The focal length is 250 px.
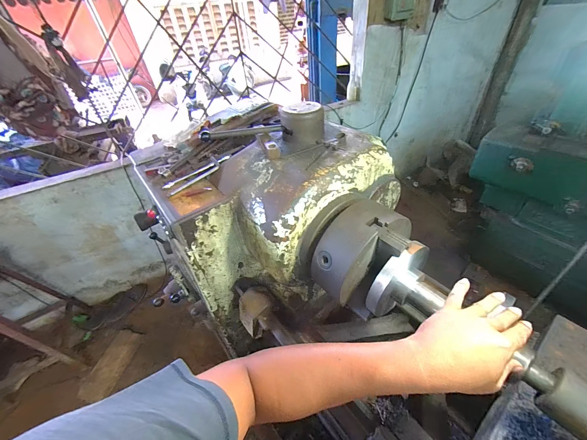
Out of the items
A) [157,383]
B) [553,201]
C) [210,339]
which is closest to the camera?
[157,383]

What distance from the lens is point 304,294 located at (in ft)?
2.269

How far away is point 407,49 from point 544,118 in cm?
99.5

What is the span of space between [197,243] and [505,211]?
176.7 centimetres

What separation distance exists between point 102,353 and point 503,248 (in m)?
2.574

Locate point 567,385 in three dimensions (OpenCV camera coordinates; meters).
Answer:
(0.356, 0.216, 0.328)

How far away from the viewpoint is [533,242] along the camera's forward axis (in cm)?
139.6

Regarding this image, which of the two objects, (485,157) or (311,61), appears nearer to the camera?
(485,157)

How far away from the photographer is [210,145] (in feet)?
2.429

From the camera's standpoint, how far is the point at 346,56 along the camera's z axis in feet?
6.771

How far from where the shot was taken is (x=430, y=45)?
192.8cm

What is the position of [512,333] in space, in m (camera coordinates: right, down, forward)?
(0.263, 0.136, 0.303)

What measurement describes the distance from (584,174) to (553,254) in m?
0.413

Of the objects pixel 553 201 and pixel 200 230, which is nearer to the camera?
pixel 200 230

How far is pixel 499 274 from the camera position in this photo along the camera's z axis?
1.565 m

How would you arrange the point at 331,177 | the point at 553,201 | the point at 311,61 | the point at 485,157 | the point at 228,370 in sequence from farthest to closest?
the point at 311,61 → the point at 485,157 → the point at 553,201 → the point at 331,177 → the point at 228,370

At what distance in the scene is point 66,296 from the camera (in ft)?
5.577

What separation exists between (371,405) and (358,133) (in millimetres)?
646

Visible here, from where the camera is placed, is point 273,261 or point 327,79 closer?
point 273,261

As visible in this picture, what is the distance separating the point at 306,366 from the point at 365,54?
2.009 metres

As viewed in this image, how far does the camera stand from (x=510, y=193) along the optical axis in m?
1.473

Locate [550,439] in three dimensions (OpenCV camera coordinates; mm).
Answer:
(414, 352, 405)

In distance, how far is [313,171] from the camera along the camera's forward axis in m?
0.525
